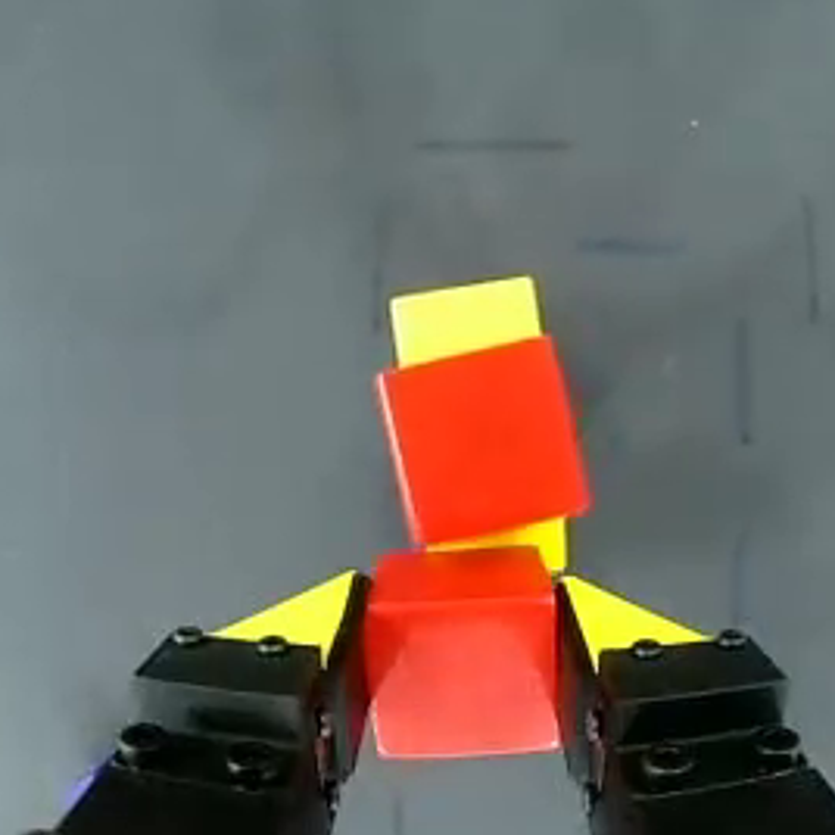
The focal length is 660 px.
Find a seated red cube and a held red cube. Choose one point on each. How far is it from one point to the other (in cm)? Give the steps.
Seated red cube: at (475, 437), depth: about 10.6 cm
Held red cube: at (462, 674), depth: about 9.4 cm
Gap across the image: about 3.7 cm
Depth gap = 10.6 - 9.4 = 1.2 cm
Distance = sqrt(gap across the image^2 + depth gap^2) = sqrt(3.7^2 + 1.2^2) = 3.9 cm
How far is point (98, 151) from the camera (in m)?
0.227
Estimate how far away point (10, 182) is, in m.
0.224
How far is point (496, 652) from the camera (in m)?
0.094
